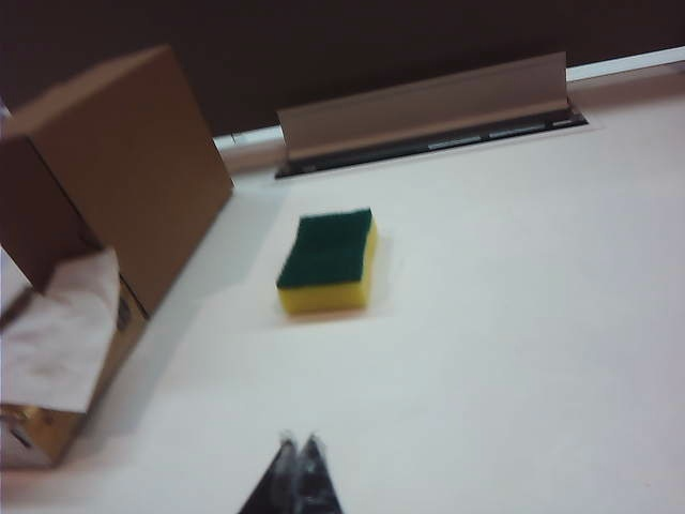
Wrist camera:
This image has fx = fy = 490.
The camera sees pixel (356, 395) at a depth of 314 mm.
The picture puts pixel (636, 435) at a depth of 251 mm.
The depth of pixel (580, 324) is 319 mm.
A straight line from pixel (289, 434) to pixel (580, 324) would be 200 mm long.
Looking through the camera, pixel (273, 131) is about 728 mm away.
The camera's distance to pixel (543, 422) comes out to 270 mm.
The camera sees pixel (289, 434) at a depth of 303 mm.
